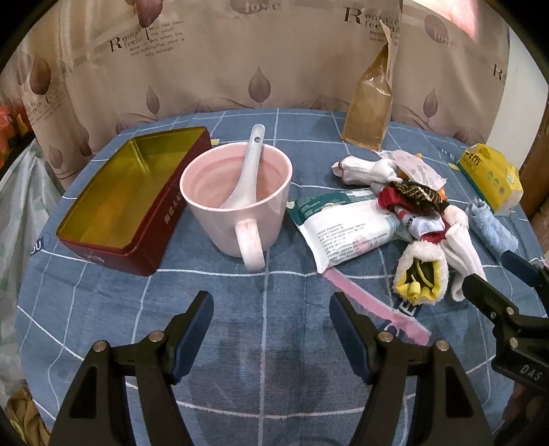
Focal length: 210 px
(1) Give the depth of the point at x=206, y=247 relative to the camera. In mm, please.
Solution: Its depth is about 216 millimeters.
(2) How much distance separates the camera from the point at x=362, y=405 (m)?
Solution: About 0.115 meters.
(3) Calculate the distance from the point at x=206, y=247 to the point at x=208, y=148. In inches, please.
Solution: I get 6.8 inches.
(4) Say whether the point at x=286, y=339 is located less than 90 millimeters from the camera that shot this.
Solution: no
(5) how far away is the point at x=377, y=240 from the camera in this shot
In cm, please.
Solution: I'd estimate 18.4 centimeters.
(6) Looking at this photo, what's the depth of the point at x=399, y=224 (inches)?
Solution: About 7.3 inches from the camera.
